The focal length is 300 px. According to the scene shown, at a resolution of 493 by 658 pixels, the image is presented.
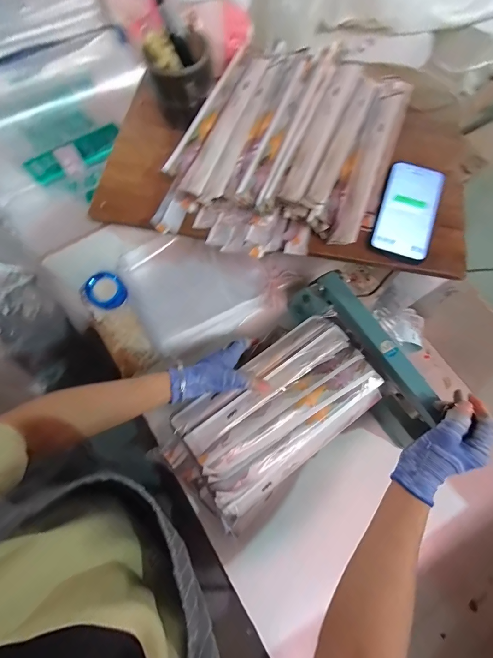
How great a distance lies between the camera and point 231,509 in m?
0.380

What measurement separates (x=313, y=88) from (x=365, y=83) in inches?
3.54

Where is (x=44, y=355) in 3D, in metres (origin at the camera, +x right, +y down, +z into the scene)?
(-0.467, 0.060, 0.688)

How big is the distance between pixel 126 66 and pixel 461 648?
52.06 inches

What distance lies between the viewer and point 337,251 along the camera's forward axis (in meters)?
0.424

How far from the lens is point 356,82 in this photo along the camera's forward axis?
462 mm

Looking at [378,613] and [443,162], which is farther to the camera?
[443,162]

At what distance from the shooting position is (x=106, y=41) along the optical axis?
744 millimetres

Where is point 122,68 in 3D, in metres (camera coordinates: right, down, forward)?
(-0.324, -0.677, 0.778)

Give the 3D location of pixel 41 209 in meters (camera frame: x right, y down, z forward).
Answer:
(-0.587, -0.341, 0.855)

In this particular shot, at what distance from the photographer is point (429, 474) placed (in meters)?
0.349

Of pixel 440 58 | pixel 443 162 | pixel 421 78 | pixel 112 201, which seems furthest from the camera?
pixel 440 58

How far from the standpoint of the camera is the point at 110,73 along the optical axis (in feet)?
2.525

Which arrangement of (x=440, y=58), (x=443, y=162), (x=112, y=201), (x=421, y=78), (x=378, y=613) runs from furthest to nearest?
(x=440, y=58) → (x=421, y=78) → (x=443, y=162) → (x=112, y=201) → (x=378, y=613)

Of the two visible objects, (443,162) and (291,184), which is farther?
(443,162)

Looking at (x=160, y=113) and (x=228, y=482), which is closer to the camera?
(x=228, y=482)

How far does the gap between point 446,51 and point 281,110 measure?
1137mm

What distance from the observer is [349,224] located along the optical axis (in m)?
0.403

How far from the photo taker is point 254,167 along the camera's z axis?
0.404 meters

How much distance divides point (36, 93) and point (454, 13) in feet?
4.374

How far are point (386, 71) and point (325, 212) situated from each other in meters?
0.378

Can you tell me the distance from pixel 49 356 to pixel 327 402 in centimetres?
65.2

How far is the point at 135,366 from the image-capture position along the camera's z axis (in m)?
0.524
